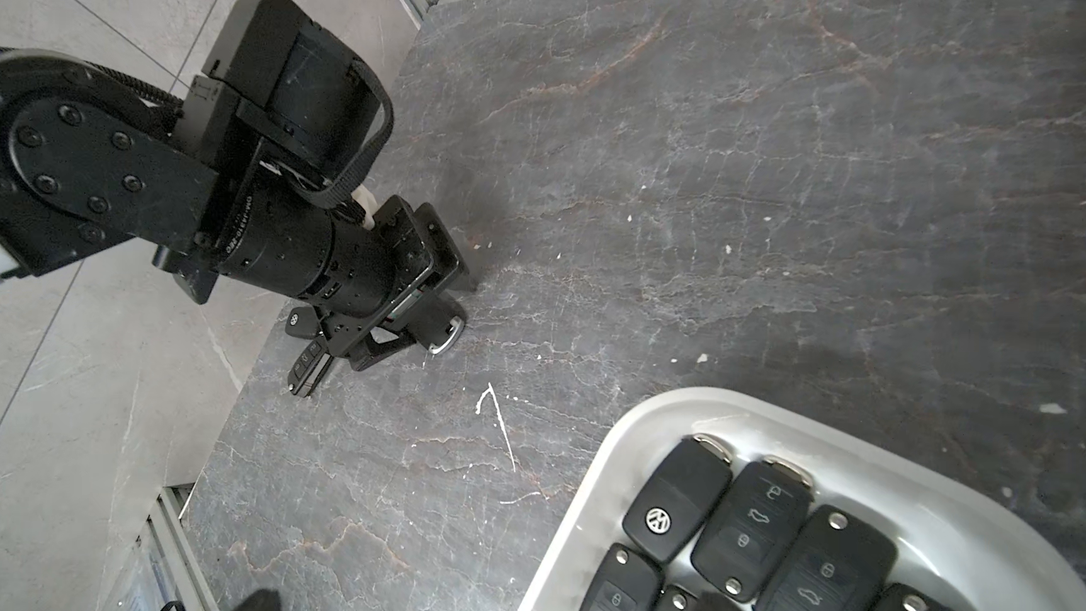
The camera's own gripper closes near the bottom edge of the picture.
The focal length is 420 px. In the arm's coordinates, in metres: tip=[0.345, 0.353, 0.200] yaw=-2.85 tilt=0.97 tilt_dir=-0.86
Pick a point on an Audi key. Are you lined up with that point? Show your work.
Audi key: pixel (824, 586)
Going straight down, the gripper lands at: (652, 577)
Error right in the image ~ 0.075 m
Error up in the image ~ -0.001 m
Image right, in the arm's axes = (cos(yaw), sin(yaw)) = (cos(-2.85), sin(-2.85)) = (-0.958, -0.287)
Image up, in the arm's axes = (-sin(yaw), cos(yaw)) = (0.287, -0.958)
Move = error right * image right + error up * image up = 0.075 * (-0.958, -0.287) + (-0.001) * (0.287, -0.958) = (-0.072, -0.021) m
Goal = tip + move = (0.345, 0.353) + (-0.072, -0.021) = (0.273, 0.332) m
Distance to move = sqrt((-0.072)**2 + (-0.021)**2) = 0.075 m
Lined up (within 0.02 m)? 0.075 >= 0.02, so no
